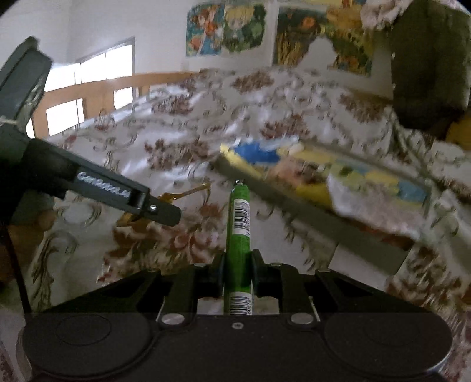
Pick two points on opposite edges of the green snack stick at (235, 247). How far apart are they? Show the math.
Real size ≈ 1.6 cm
Opposite edges: (225, 247), (250, 247)
Size in the image = 250 - 225 = 25 px
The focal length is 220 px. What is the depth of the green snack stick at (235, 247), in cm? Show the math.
Distance = focal length × real size / size in the image = 220 × 1.6 / 25 = 14.1 cm
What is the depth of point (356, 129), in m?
0.560
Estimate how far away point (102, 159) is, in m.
0.335
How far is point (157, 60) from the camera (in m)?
1.206
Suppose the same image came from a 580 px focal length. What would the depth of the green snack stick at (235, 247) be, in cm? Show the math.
Distance = focal length × real size / size in the image = 580 × 1.6 / 25 = 37.1 cm
